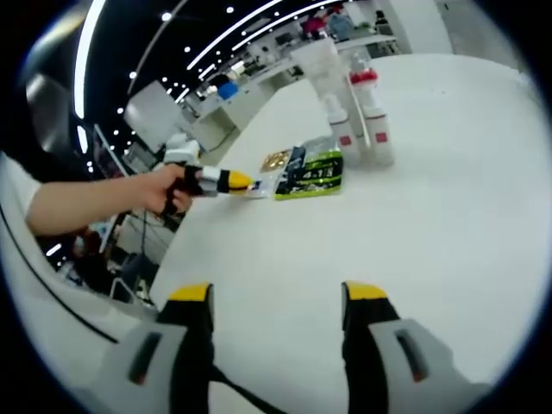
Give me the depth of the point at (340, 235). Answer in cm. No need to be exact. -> 20
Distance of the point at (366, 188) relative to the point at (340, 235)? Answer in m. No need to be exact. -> 0.08
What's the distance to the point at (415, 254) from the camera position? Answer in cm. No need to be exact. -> 14
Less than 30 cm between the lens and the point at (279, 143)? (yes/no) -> no
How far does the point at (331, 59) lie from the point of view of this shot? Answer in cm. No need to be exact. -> 16
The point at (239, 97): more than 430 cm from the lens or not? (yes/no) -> no
